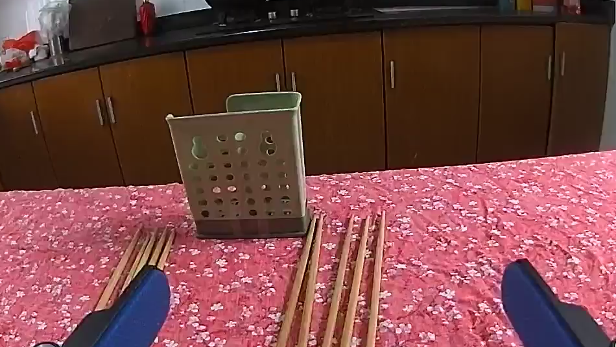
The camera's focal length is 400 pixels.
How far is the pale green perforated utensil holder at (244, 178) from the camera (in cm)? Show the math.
True size ≈ 15.2 cm
Edges: (232, 94), (244, 239)
Size in pixels = √((244 − 232)² + (239 − 94)²) = 145 px
Distance from the camera = focal length × true size ÷ size in pixels = 400 × 15.2 ÷ 145 = 41.9 cm
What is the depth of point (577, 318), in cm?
7.2
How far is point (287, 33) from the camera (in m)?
1.39
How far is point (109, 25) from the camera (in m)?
1.71
